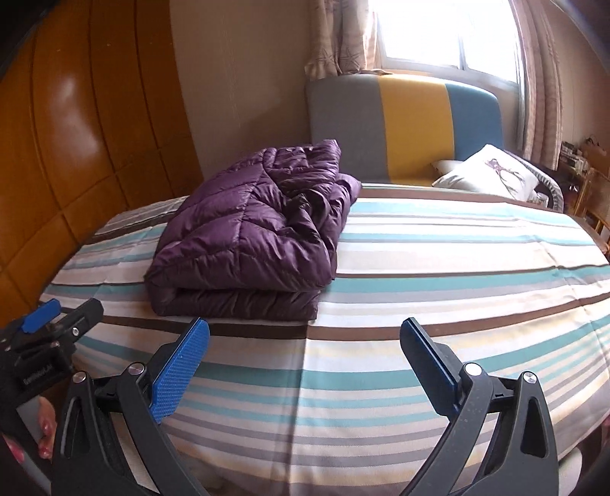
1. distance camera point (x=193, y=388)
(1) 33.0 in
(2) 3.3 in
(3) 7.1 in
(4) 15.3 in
(3)
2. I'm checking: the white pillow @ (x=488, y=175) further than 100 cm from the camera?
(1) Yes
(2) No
(2)
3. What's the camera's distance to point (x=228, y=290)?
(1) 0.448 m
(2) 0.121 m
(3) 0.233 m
(3)
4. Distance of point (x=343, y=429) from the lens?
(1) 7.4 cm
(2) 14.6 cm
(2)
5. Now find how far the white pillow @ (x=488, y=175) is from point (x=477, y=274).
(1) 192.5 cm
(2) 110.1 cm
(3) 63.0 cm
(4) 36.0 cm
(3)
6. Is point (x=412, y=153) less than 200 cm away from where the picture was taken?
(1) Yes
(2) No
(1)
